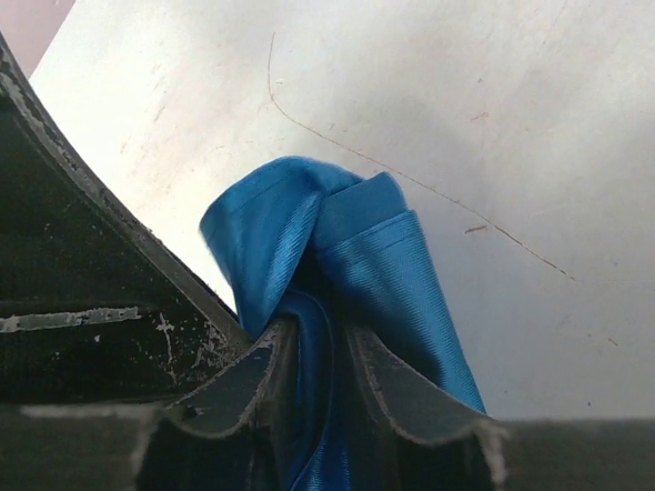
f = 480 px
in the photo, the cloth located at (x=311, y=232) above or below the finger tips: above
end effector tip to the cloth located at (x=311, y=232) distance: 0.04m
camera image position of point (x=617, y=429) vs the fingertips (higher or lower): lower
